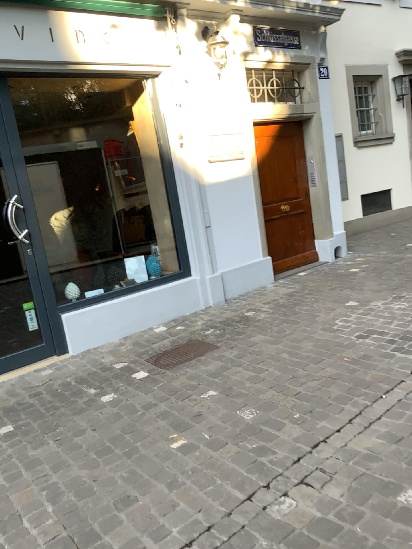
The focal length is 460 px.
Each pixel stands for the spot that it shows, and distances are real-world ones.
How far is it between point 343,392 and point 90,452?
141cm

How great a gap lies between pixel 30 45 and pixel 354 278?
361 centimetres

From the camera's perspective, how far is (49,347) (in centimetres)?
402

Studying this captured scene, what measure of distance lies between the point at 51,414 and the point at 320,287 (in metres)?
2.84

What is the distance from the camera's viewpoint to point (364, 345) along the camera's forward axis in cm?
313

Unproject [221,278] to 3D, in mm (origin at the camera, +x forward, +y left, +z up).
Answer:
(4793, -168, -108)

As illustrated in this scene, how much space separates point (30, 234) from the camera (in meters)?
3.79

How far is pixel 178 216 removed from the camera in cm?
472

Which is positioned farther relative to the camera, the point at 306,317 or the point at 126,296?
the point at 126,296

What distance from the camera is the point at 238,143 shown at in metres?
4.91

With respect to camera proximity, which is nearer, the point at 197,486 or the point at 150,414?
the point at 197,486

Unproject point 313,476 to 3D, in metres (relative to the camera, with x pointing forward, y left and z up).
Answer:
(1.93, -0.46, -0.88)

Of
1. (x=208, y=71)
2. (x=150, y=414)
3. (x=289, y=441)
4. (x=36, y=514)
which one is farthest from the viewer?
(x=208, y=71)

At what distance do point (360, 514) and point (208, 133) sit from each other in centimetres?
379

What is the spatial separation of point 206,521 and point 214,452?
442mm

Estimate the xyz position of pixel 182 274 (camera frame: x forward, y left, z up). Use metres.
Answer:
(4.75, 0.23, -0.06)

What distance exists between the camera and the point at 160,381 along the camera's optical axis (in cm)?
311

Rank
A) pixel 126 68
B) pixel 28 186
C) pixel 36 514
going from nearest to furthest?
pixel 36 514, pixel 28 186, pixel 126 68

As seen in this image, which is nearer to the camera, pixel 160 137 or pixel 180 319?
pixel 180 319

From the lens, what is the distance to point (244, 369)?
3102 mm

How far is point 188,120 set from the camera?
451 centimetres

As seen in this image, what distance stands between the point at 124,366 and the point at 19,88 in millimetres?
2751

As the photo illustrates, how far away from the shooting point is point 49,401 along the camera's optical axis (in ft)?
10.00
